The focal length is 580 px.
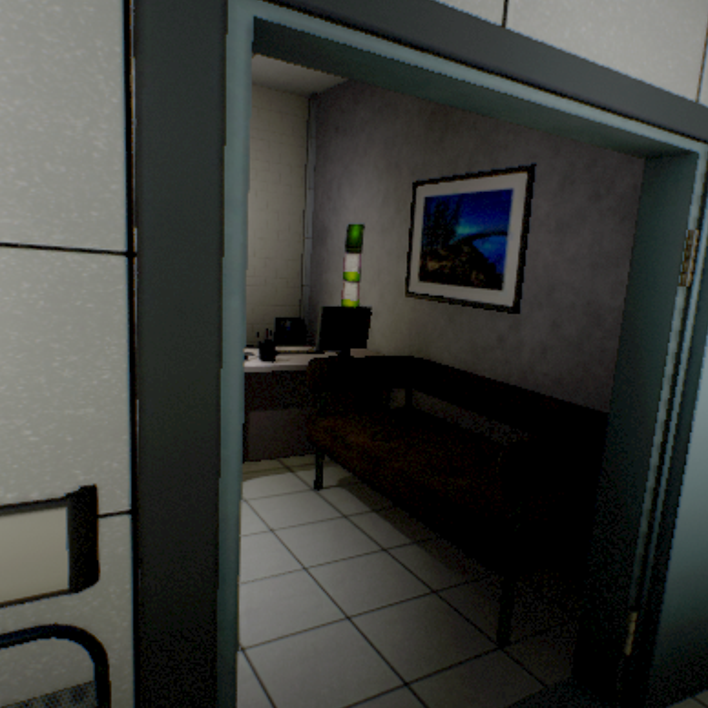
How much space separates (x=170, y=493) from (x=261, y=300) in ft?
17.7

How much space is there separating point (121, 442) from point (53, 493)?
0.14 m

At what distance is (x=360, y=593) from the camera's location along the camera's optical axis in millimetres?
2906

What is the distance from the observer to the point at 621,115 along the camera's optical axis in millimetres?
1604

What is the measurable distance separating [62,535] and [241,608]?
1.91 metres

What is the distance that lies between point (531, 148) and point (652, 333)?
6.37 feet

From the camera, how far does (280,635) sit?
101 inches

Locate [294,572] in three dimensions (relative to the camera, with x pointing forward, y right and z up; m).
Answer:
(3.10, -0.30, -1.17)

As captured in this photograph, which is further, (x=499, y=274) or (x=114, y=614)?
(x=499, y=274)

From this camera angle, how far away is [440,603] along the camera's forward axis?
284 centimetres

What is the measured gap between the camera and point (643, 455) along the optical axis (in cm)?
199

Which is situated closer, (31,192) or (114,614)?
(31,192)

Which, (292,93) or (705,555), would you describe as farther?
(292,93)

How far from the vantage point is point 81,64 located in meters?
1.02

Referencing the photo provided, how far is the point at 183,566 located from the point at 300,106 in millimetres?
5940

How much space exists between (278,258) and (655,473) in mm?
5069

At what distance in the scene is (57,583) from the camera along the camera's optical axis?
3.53 feet

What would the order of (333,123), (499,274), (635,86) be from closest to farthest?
(635,86) < (499,274) < (333,123)

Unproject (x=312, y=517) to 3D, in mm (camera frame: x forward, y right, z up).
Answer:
(3782, -250, -1065)

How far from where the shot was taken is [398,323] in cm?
487

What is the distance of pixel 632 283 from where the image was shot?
203cm

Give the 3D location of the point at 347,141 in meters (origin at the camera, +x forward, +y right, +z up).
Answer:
(5.60, -0.03, 1.98)

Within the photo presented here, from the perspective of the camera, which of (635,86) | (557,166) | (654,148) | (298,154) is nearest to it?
(635,86)
